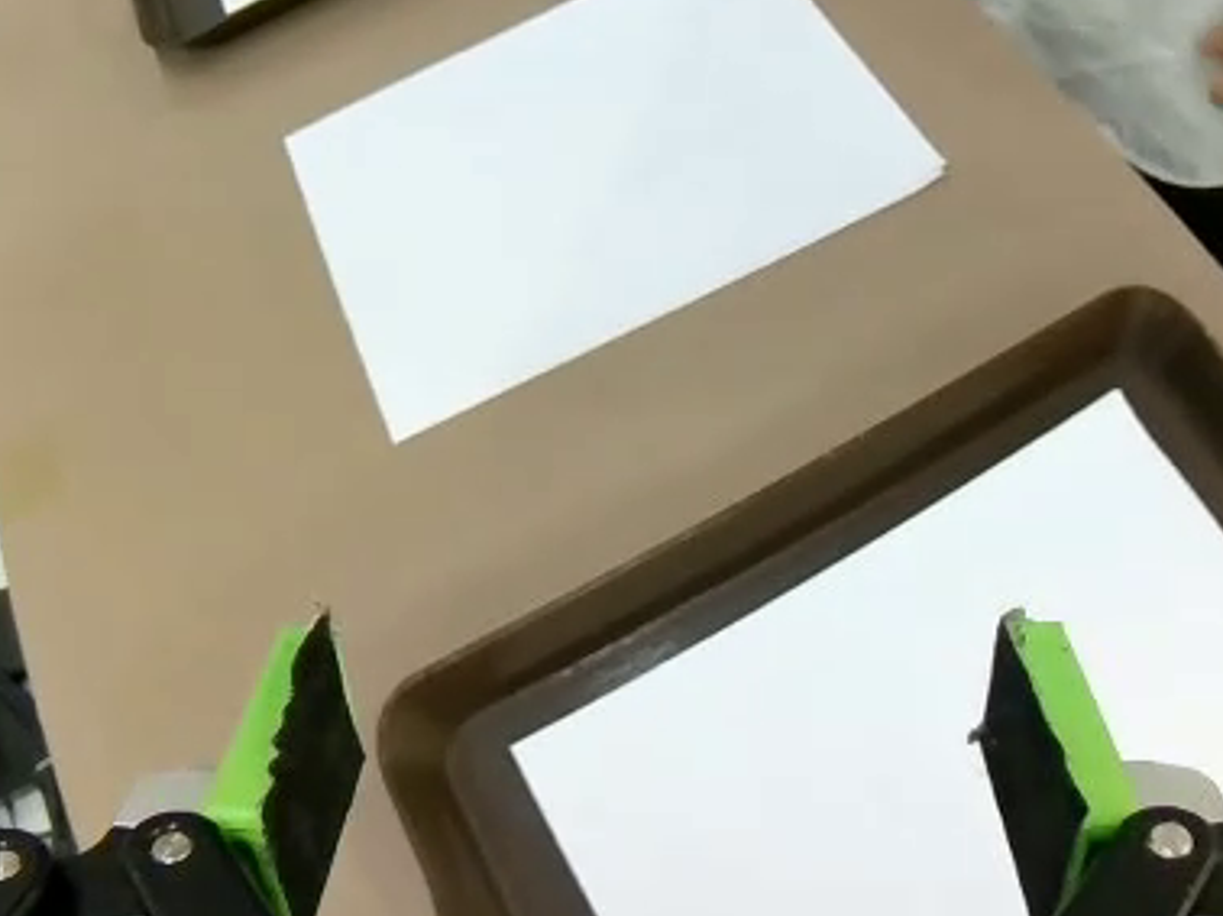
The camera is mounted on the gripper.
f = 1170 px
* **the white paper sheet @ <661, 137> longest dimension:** 29.5 cm.
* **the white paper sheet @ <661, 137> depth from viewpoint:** 59.7 cm.
